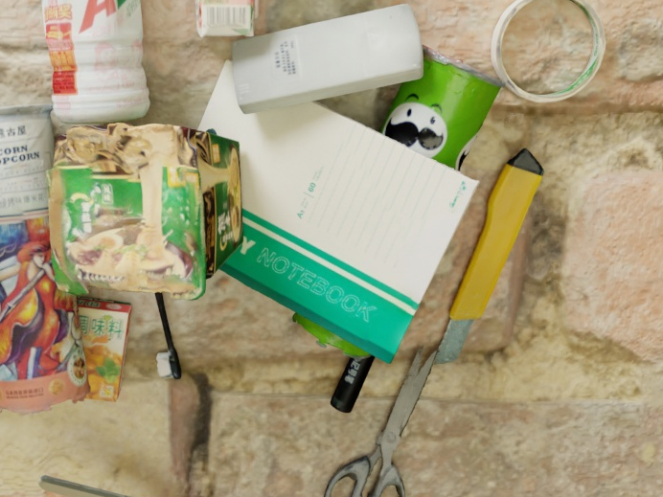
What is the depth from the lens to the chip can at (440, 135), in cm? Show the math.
Opposite edges: (462, 63), (323, 342)
Physical span parallel to the image plane ≈ 23.7 cm
Span in the image = √((462 − 323)² + (342 − 63)²) = 312 px
Focal length ≈ 880 px
Depth = focal length × physical span / span in the image = 880 × 23.7 / 312 = 66.8 cm
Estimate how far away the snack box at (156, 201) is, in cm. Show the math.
Opposite edges: (48, 210), (241, 210)
Physical span parallel to the image plane ≈ 13.6 cm
Span in the image = 241 − 48 = 193 px
Depth = focal length × physical span / span in the image = 880 × 13.6 / 193 = 62.0 cm
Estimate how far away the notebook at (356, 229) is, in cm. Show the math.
Opposite edges: (198, 124), (448, 248)
Physical span parallel to the image plane ≈ 20.4 cm
Span in the image = √((448 − 198)² + (248 − 124)²) = 279 px
Depth = focal length × physical span / span in the image = 880 × 20.4 / 279 = 64.3 cm
